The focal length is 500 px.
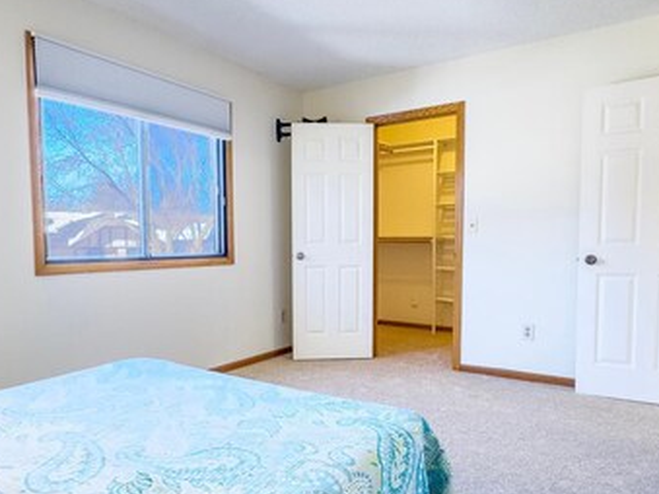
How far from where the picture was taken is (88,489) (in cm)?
87

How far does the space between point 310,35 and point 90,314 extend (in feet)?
7.50

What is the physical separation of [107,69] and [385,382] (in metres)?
2.73

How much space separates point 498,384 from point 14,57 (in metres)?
3.59

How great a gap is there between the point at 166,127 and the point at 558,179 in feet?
8.95

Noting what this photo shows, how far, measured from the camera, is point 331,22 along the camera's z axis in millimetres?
3254

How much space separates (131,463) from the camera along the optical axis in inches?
38.7

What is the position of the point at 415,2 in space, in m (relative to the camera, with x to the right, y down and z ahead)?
(0.46, -1.39, 3.05)

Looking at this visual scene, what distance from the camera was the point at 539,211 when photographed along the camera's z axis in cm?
373

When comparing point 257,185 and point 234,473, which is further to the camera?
point 257,185

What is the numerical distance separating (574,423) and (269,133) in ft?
10.1

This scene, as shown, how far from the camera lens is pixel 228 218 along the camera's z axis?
3851mm

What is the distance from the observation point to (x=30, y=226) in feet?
8.14

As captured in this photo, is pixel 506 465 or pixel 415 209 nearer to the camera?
pixel 506 465

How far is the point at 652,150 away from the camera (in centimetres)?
327

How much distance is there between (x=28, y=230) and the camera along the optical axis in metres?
2.47

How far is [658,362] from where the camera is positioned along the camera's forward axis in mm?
3206

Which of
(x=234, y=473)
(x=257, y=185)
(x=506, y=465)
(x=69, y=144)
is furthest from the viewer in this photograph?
(x=257, y=185)

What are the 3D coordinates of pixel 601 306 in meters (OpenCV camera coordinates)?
(1.71, 0.40, 3.36)

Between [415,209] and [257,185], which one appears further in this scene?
[415,209]

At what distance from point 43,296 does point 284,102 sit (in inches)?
107

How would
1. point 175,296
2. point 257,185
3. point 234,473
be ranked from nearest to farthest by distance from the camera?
1. point 234,473
2. point 175,296
3. point 257,185

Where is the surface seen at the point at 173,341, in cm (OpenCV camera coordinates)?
(-109, 66, 331)
